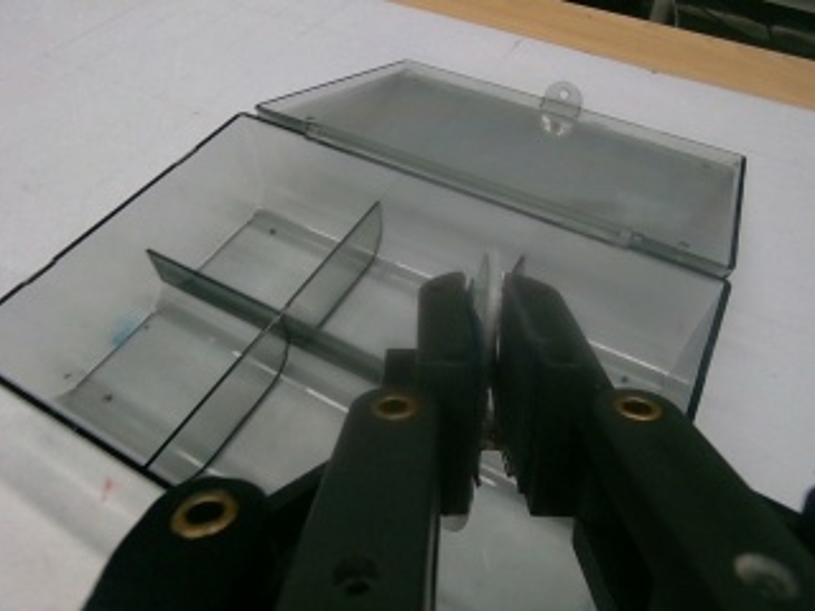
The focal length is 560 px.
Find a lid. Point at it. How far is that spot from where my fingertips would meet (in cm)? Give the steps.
Where the fingertips would meet: at (483, 337), depth ~ 11.2 cm
Lid: at (632, 184), depth ~ 25.1 cm
Ahead = object depth - fingertip depth = 25.1 - 11.2 = 13.9 cm
Right of the fingertips ~ 7.9 cm
Down from the fingertips ~ -6.1 cm
Straight-line distance = sqrt(ahead**2 + right**2 + down**2) = sqrt(13.9**2 + 7.9**2 + (-6.1)**2) = 17.1 cm
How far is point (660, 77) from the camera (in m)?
0.303
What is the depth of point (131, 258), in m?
0.189
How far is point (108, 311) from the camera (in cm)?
18.9
